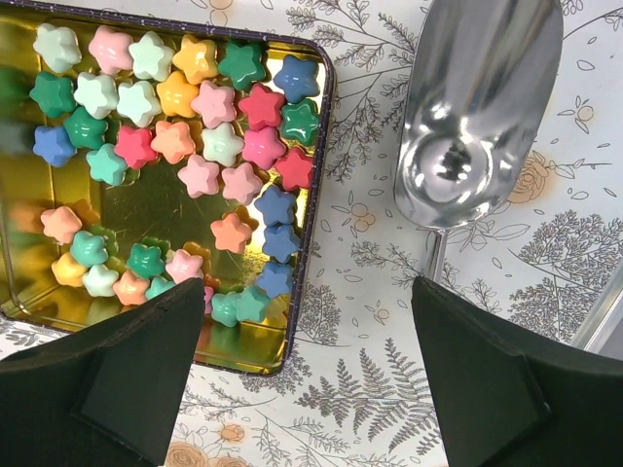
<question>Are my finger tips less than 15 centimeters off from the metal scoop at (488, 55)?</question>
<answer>yes</answer>
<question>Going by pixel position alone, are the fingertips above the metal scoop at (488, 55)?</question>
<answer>no</answer>
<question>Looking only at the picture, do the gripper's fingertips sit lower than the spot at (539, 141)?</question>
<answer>yes</answer>
